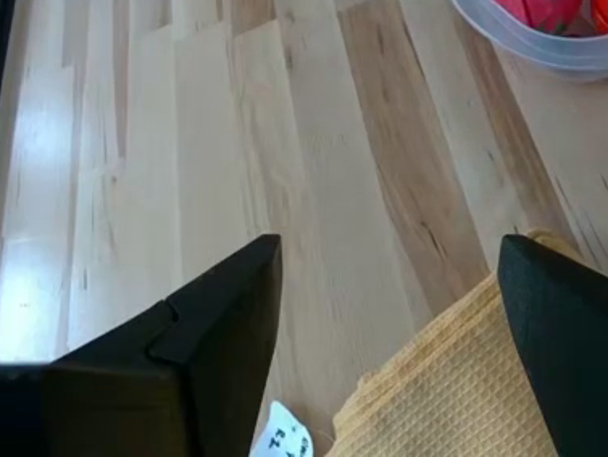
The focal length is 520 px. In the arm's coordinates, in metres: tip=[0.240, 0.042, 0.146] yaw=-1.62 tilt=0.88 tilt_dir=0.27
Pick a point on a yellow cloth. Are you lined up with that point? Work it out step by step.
Yellow cloth: pixel (444, 402)
Spot straight below the gripper: (486, 347)
Offset right in the picture ≈ -0.021 m
Offset up in the picture ≈ -0.020 m
Picture right, in the arm's axes = (cos(yaw), sin(yaw)) = (cos(-1.62), sin(-1.62)) = (-0.049, -0.999)
Picture up, in the arm's axes = (-sin(yaw), cos(yaw)) = (0.999, -0.049)
Move = offset right × picture right + offset up × picture up = -0.021 × (-0.049, -0.999) + (-0.020) × (0.999, -0.049) = (-0.019, 0.022) m
New position = tip + move = (0.240, 0.042) + (-0.019, 0.022) = (0.221, 0.064) m
Length of the move = √((-0.019)² + 0.022²) = 0.029 m
Lined up (within 0.02 m)? 0.029 ≥ 0.02, so no
